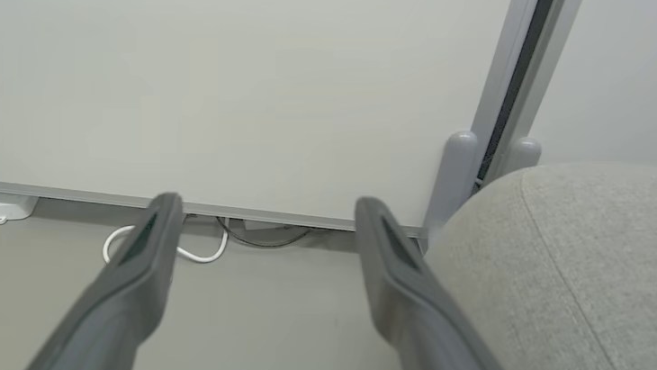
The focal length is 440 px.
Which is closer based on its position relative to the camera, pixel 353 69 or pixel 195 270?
pixel 353 69

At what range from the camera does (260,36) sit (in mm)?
533

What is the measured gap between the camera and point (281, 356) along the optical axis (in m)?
0.555

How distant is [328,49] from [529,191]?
319 mm

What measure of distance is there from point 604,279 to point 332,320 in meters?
0.438

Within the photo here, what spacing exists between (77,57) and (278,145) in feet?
0.954

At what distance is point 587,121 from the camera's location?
595mm

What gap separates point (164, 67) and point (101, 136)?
0.152 metres

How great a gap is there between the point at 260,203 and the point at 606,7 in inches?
19.30

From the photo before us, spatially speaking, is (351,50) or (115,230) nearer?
(351,50)

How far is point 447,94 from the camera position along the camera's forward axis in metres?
0.577

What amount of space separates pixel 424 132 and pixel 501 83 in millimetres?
108

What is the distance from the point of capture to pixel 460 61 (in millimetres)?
554

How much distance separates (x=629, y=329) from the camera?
0.650ft

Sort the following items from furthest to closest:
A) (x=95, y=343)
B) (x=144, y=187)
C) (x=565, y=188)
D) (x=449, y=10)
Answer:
(x=144, y=187) > (x=449, y=10) > (x=565, y=188) > (x=95, y=343)

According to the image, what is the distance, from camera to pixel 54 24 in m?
0.519

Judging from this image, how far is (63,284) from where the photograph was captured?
23.25 inches

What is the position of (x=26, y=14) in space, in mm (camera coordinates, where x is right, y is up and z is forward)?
(-383, 218, 512)

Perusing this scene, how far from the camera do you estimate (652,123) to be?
59.5cm

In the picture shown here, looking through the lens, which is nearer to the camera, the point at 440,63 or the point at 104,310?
the point at 104,310

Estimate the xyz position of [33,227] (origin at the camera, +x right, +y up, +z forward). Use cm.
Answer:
(-49.5, -7.2, 68.1)

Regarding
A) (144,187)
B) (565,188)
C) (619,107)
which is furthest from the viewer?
(144,187)

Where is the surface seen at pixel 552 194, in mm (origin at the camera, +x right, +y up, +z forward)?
(140, -6, 297)
